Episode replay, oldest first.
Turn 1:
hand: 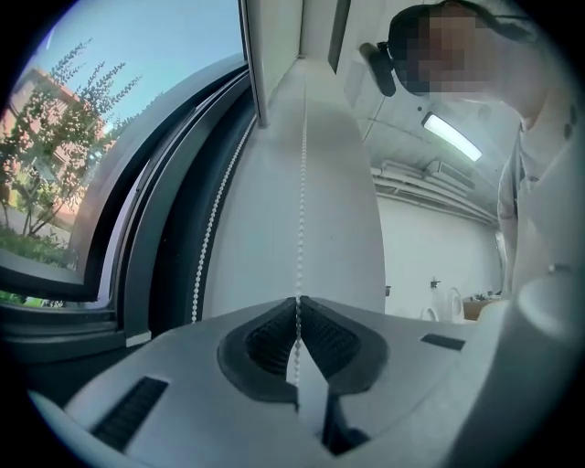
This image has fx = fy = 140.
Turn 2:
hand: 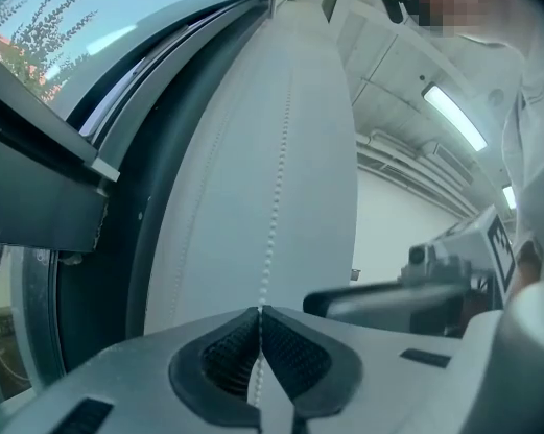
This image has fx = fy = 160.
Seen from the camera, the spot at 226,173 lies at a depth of 7.1 inches.
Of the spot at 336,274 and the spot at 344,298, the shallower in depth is the spot at 344,298.
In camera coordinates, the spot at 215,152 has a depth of 7.3 inches.
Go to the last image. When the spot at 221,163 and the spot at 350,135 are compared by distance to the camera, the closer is the spot at 221,163.
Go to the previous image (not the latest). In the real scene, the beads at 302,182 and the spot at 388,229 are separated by 85.7 inches, point to point.
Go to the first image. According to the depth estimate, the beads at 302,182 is 7.6 inches from the camera.
